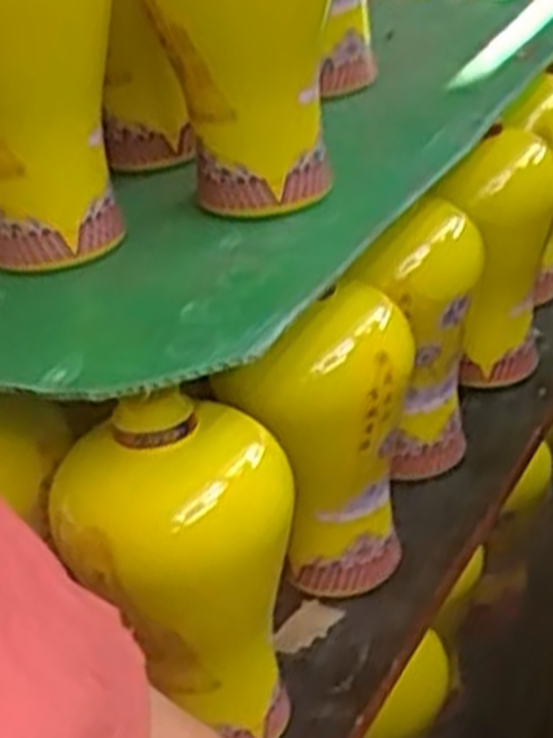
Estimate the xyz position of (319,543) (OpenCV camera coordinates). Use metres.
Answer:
(0.024, 0.095, 0.632)

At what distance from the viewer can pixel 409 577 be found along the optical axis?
65.2 cm

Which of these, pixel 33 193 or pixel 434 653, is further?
pixel 434 653

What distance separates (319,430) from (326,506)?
5.0cm

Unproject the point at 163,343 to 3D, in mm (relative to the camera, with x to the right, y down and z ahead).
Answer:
(-46, -10, 467)

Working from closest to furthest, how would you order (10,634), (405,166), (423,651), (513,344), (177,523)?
(10,634)
(177,523)
(405,166)
(423,651)
(513,344)

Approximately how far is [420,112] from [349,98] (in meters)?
0.061

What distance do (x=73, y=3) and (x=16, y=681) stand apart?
1.070 ft

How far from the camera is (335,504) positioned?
0.617 metres

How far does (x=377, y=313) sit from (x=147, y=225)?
0.409 ft

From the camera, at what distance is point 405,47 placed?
75.5 centimetres

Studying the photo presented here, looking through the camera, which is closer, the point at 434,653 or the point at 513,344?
the point at 434,653

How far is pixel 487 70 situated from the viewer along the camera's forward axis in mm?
690

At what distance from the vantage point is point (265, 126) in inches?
21.56

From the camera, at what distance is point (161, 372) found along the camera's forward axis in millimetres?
452

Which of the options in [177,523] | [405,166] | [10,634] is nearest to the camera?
[10,634]

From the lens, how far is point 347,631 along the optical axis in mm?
629

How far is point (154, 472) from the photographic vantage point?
0.483m

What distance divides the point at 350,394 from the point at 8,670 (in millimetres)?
342

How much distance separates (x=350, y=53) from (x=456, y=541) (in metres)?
0.289

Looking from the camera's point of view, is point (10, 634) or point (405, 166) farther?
point (405, 166)

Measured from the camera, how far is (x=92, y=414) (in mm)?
553

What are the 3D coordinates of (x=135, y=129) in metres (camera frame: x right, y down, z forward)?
(-0.076, -0.128, 0.624)
